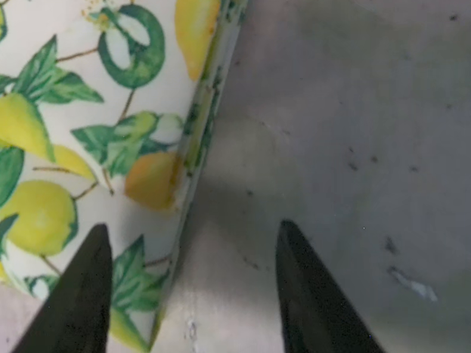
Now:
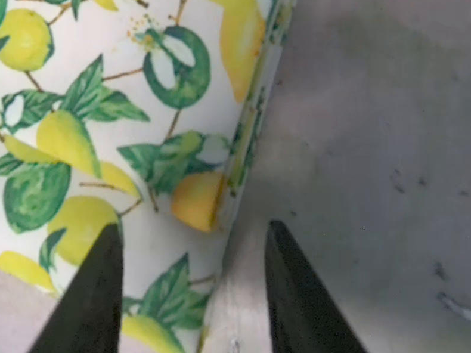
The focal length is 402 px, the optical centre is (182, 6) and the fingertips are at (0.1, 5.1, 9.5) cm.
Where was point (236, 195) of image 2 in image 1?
[193, 176]
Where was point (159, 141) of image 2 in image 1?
[113, 122]
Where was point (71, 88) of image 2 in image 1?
[24, 70]
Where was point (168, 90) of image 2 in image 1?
[123, 70]
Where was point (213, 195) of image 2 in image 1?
[168, 176]
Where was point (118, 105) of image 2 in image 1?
[72, 87]
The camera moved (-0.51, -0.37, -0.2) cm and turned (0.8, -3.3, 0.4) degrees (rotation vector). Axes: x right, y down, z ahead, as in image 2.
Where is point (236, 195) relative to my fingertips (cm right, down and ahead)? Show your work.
In image 1: (193, 176)
Lens distortion: small
Corrected for the turn = (193, 176) rotated by (-0.8, 3.3, -0.4) degrees = (218, 183)
Disparity in x = 218 - 236 = -18 px
Pixels from centre = 218 - 182 = 36 px
Depth = (focal length * move right - pixels from centre * move ahead) / disparity = (402 * (-0.51) - 36 * (-0.2)) / (-18) = (-205.02 - (-7.2)) / (-18) = -197.82 / (-18) = 11.0 cm
Right of the camera ~ 1.5 cm
Down from the camera ~ 4.8 cm
Offset = (right, down, depth) - fingertips = (1.5, 4.8, 11.0) - (0.1, 5.1, 9.5) = (1.4, -0.3, 1.5) cm
If I closed now, would that point be between the fingertips? maybe
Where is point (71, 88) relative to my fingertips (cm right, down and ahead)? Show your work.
In image 1: (24, 70)
Lens distortion: small
Corrected for the turn = (24, 70) rotated by (-0.8, 3.3, -0.4) degrees = (50, 75)
Disparity in x = 50 - 71 = -21 px
Pixels from centre = 50 - 182 = -132 px
Depth = (focal length * move right - pixels from centre * move ahead) / disparity = (402 * (-0.51) - (-132) * (-0.2)) / (-21) = (-205.02 - 26.4) / (-21) = -231.42 / (-21) = 11.0 cm
Right of the camera = (x - centre x) * depth / focal length = (71 - 182) * 11.0 / 402 = -3.0 cm
Down from the camera = (y - centre y) * depth / focal length = (88 - 6) * 11.0 / 402 = 2.2 cm
Offset = (right, down, depth) - fingertips = (-3.0, 2.2, 11.0) - (0.1, 5.1, 9.5) = (-3.1, -2.9, 1.5) cm
If I closed now, would that point be between the fingertips? no
